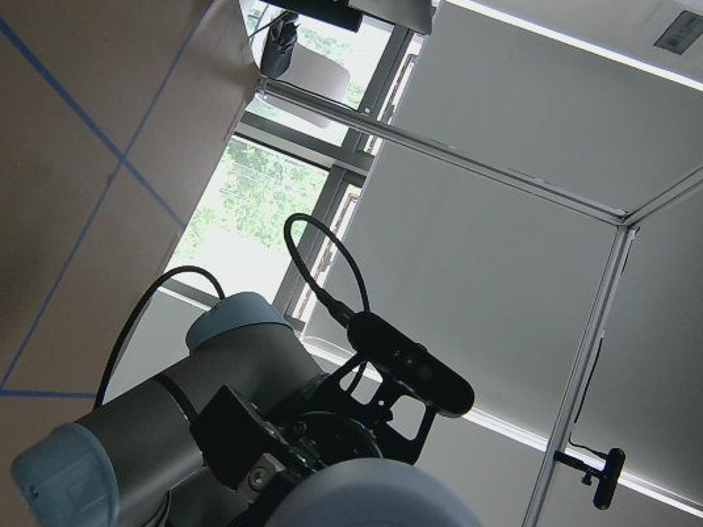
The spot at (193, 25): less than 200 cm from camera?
Yes.
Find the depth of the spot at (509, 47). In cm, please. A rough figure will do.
280
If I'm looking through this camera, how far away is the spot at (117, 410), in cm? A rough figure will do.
44
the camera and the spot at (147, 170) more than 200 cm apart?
No.
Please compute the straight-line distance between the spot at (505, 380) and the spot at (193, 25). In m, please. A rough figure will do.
1.93
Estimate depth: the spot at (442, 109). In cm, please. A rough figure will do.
276
